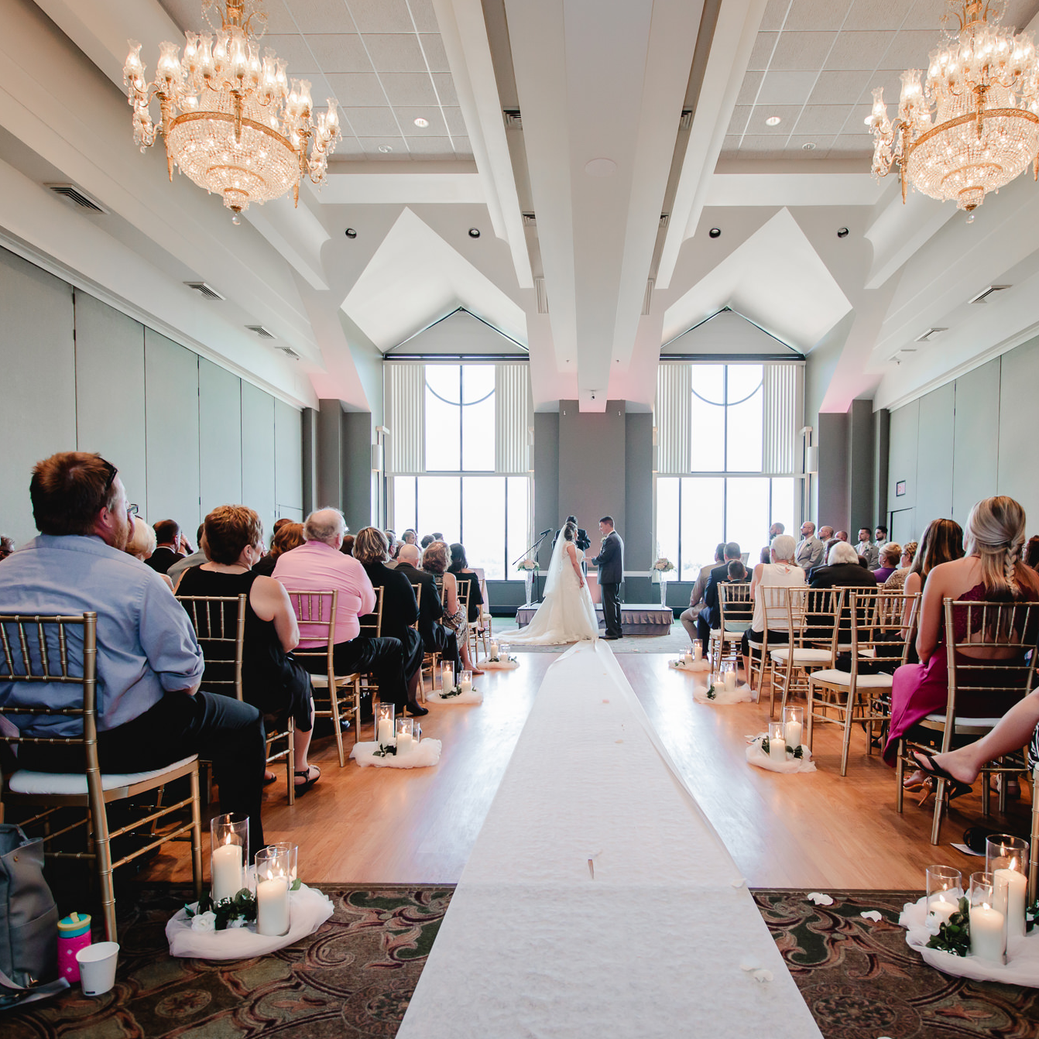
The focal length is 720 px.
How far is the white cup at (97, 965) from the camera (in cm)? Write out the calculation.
Edge pixels: (98, 942), (98, 995)
Physical size: about 13.1 cm
Apparent size = 995 - 942 = 53 px
Depth = focal length * physical size / apparent size = 720 * 13.1 / 53 = 178.0 cm
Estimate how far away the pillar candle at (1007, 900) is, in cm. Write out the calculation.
Edge pixels: (1008, 868), (1008, 941)
Physical size: about 19.7 cm
Apparent size = 941 - 868 = 73 px
Depth = focal length * physical size / apparent size = 720 * 19.7 / 73 = 194.3 cm
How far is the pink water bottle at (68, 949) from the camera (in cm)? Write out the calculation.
Edge pixels: (73, 912), (73, 983)
Physical size: about 17.7 cm
Apparent size = 983 - 912 = 71 px
Depth = focal length * physical size / apparent size = 720 * 17.7 / 71 = 179.5 cm
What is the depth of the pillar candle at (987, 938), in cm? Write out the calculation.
Edge pixels: (985, 904), (986, 961)
Physical size: about 15.1 cm
Apparent size = sqrt((986 - 985)^2 + (961 - 904)^2) = 57 px
Depth = focal length * physical size / apparent size = 720 * 15.1 / 57 = 190.7 cm
